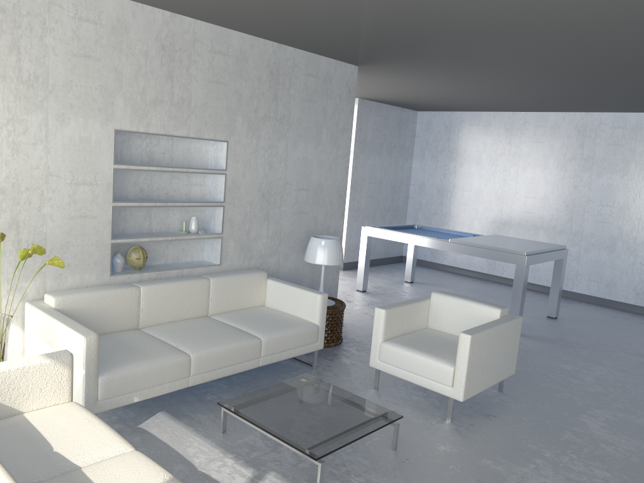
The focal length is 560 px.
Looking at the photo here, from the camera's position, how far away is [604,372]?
4.76 metres

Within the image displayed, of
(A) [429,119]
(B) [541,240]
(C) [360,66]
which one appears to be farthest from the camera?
(A) [429,119]

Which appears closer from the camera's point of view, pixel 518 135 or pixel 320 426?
pixel 320 426

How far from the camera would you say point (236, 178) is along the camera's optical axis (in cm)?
446

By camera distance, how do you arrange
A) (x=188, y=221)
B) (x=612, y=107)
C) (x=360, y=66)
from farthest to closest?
(x=612, y=107)
(x=360, y=66)
(x=188, y=221)

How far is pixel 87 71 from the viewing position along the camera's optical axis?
11.4ft

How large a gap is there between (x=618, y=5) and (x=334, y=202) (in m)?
2.99

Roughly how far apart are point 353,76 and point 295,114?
2.78ft

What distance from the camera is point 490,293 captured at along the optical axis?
755 cm

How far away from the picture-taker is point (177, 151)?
427 cm

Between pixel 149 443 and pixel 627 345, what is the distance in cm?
480

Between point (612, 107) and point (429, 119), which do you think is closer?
point (612, 107)

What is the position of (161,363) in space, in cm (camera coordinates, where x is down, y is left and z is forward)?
(70, 92, 321)

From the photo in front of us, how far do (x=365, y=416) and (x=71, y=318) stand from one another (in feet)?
6.10

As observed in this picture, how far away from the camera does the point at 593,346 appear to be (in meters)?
5.49

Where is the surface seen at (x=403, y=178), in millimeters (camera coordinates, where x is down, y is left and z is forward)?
(-1015, -1321, 9043)

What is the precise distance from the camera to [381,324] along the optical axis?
3.91 m

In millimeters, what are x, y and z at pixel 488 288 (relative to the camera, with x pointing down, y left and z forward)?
(667, -2345, 7832)

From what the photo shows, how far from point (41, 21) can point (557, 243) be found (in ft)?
22.0

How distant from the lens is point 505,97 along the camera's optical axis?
6.61 meters

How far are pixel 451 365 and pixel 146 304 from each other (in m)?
2.06

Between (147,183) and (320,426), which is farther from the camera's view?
(147,183)

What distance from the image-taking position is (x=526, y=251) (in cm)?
557
